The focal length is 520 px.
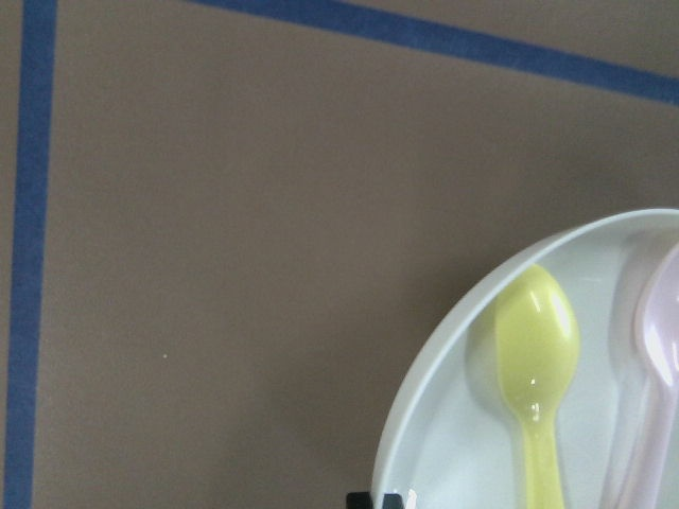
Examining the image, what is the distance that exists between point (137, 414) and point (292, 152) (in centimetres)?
11.3

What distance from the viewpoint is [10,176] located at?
173 mm

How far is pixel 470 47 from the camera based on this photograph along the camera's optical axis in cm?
19.2

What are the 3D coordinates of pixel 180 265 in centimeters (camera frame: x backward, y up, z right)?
(-18.6, -0.4, -7.4)

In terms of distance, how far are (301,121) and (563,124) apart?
0.102 metres

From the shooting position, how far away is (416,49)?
18.8cm

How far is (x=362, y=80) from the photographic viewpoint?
0.187 metres

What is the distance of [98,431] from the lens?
0.190m

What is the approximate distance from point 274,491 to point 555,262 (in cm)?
14.0

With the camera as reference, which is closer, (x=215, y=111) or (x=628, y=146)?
(x=215, y=111)

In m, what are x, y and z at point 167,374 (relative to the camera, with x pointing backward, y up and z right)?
(-0.191, -0.045, -0.081)

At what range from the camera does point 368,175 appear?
19.3 centimetres

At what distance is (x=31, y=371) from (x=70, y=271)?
1.54 inches

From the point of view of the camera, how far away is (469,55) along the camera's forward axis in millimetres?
192

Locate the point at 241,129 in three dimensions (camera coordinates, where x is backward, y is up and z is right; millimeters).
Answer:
(-182, 44, -51)

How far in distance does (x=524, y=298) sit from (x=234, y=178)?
11.0 cm

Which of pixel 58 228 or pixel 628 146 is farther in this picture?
pixel 628 146

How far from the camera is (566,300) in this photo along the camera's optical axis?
0.183 meters

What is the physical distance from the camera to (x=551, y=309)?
0.180 meters

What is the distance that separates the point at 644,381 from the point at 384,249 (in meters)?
0.114
